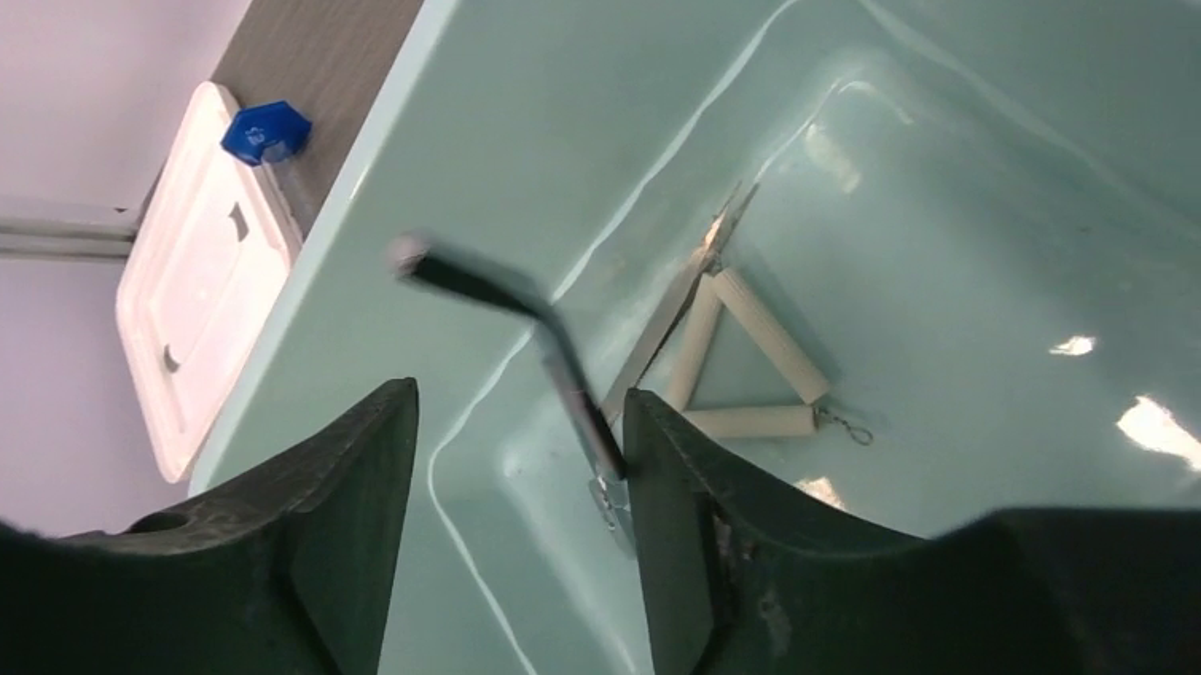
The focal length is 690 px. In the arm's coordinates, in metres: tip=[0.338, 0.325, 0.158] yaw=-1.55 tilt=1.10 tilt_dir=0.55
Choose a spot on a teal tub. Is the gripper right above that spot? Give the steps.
Teal tub: pixel (935, 86)
Going straight down, the gripper lands at: (776, 376)
Error right in the image ≈ 0.051 m
Error up in the image ≈ 0.088 m
Image right, in the arm's axes = (cos(yaw), sin(yaw)) = (cos(-1.55), sin(-1.55)) = (0.021, -1.000)
Image up, in the arm's axes = (-sin(yaw), cos(yaw)) = (1.000, 0.021)
Move = error right · image right + error up · image up = 0.051 · (0.021, -1.000) + 0.088 · (1.000, 0.021) = (0.089, -0.049) m
Goal = tip + move = (0.338, 0.325) + (0.089, -0.049) = (0.427, 0.276) m
Length of the move = √(0.089² + (-0.049)²) = 0.102 m
Lined up (within 0.02 m)? 0.102 ≥ 0.02, so no
